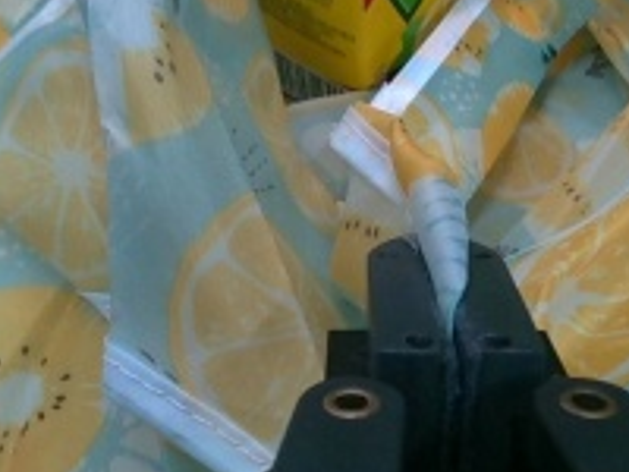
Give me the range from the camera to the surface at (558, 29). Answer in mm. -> 208mm
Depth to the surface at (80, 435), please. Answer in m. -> 0.16m
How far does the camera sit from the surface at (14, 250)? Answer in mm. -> 171mm
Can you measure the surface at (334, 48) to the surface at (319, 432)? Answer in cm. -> 14cm
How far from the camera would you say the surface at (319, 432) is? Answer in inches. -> 3in
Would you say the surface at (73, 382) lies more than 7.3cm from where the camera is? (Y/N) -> Y
